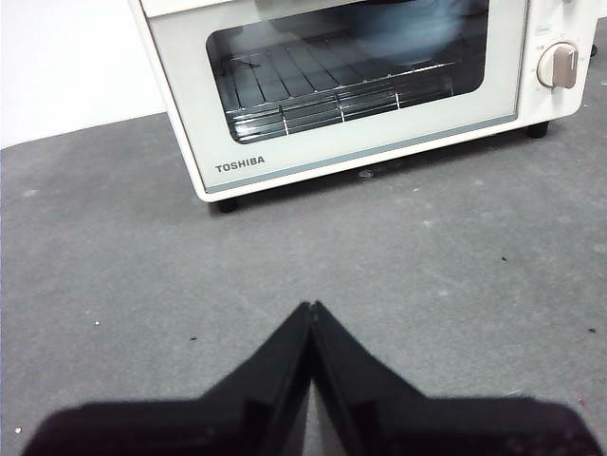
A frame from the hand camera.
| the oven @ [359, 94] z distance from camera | 35.5 cm |
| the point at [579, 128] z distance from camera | 43.2 cm |
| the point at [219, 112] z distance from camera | 33.7 cm |
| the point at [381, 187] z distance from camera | 39.9 cm |
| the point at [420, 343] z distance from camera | 24.9 cm |
